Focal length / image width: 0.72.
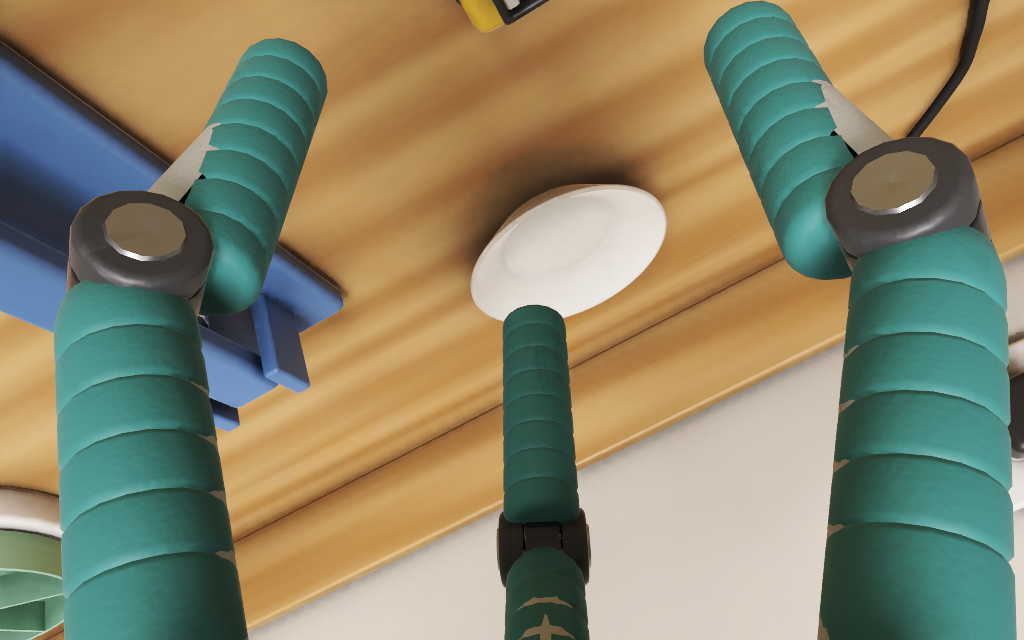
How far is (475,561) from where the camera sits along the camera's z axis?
530mm

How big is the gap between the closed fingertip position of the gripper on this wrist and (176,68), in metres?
0.183

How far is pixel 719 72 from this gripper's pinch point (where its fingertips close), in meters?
0.038

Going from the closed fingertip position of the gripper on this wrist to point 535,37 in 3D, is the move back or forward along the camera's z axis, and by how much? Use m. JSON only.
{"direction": "forward", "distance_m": 0.166}

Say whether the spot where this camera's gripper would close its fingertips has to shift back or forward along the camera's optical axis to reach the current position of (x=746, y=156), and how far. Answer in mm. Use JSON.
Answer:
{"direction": "back", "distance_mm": 31}

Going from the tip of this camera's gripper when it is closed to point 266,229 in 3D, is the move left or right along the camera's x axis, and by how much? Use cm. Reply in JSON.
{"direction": "left", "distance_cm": 3.2}

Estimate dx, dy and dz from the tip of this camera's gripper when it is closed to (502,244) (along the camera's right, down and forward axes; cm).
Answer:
(-0.7, -1.7, 25.0)

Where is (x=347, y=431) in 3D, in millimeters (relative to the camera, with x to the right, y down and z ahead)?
(-113, 77, 512)

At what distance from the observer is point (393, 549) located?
21.36 inches

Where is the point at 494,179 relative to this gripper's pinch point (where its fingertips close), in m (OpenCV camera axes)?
(-0.010, -0.046, 0.225)

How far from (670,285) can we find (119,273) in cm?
44.7

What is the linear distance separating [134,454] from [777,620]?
458 mm

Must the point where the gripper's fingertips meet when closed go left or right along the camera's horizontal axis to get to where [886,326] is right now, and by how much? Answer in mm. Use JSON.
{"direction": "right", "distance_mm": 33}

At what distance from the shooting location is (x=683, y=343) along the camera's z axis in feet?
1.707

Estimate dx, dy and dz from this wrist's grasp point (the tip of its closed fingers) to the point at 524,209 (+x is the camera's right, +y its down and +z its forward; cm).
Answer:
(0.4, -3.1, 22.3)

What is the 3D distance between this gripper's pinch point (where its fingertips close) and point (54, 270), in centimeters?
18.7

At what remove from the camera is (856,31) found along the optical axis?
1.162ft

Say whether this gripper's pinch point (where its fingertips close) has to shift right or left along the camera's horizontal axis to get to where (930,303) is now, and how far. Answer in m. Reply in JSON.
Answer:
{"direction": "right", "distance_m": 0.036}

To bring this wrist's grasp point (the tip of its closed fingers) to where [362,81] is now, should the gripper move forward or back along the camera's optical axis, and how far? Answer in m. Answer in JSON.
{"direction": "forward", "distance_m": 0.155}

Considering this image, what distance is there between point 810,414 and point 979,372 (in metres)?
0.451
